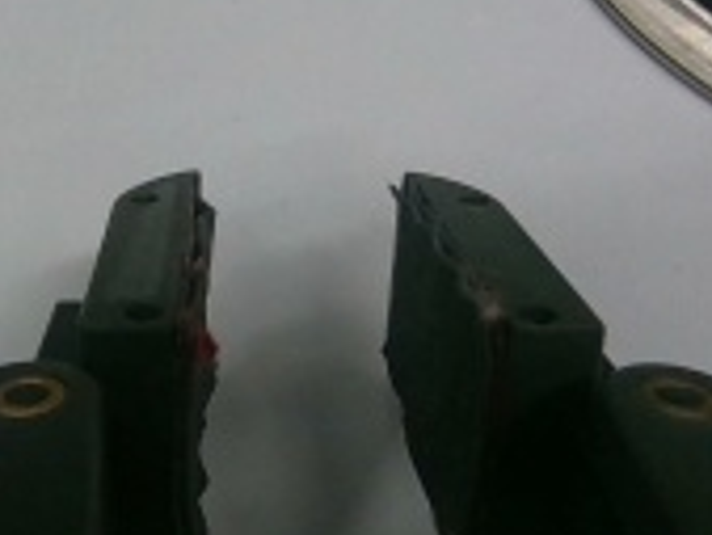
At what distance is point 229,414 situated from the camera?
11.4cm

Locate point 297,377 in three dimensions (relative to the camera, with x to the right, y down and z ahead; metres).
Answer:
(-0.008, 0.014, 0.117)

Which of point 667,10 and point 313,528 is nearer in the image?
point 313,528

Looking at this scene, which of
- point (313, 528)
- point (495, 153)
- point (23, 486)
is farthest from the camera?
point (495, 153)

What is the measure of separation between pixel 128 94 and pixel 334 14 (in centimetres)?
3.6

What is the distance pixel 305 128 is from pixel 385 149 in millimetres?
12

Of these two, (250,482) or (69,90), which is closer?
(250,482)

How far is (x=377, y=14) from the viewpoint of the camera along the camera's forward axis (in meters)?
0.149

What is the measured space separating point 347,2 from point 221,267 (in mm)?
53

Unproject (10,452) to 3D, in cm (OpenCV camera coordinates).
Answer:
(-2.3, 1.2, 5.8)

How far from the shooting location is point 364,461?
11.2 centimetres

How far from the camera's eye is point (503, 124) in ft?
0.453

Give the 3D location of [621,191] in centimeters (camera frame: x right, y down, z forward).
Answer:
(3.6, -1.1, 13.3)

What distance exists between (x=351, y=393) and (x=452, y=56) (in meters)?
0.058

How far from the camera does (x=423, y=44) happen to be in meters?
0.146

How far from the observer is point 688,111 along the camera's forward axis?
140mm

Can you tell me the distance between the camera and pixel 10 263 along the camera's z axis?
0.123 m

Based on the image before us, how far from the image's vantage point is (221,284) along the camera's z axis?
0.123 m

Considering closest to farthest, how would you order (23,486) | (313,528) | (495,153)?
(23,486) → (313,528) → (495,153)

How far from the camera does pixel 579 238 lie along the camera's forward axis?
0.422 feet

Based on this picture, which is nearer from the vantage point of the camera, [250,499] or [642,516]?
[642,516]

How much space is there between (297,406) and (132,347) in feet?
0.159

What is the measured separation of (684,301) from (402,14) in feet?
0.201
